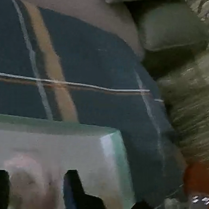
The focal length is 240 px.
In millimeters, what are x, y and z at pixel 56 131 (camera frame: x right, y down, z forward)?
(-55, 31, 274)

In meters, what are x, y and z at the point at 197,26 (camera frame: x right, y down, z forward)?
(0.349, -0.270, 0.794)

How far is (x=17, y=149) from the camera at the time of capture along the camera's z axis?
0.23m

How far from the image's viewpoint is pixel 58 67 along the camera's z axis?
1.125ft

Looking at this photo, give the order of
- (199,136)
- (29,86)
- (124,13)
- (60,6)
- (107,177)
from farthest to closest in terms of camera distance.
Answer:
(199,136) > (124,13) > (60,6) > (107,177) > (29,86)

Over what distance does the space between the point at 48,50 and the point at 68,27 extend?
9.6 centimetres

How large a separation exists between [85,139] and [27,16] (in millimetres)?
207

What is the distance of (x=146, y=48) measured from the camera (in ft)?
2.49

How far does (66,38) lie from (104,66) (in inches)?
3.40

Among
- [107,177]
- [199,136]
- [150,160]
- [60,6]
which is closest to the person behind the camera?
[107,177]

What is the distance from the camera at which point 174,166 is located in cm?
48.4

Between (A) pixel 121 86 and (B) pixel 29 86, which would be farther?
(A) pixel 121 86

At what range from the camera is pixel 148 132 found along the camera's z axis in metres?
0.44

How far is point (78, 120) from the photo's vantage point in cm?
32.3

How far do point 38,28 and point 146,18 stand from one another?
0.47 m

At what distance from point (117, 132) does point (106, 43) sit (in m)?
0.22

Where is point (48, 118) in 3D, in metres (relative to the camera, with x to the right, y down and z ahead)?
(-0.067, 0.017, 0.285)

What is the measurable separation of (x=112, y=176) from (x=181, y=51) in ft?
2.28

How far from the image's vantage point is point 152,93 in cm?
50.7

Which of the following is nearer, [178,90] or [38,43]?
[38,43]

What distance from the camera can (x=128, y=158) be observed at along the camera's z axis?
0.37 metres

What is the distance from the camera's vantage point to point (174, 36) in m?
0.76

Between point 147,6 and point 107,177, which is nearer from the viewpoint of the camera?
point 107,177
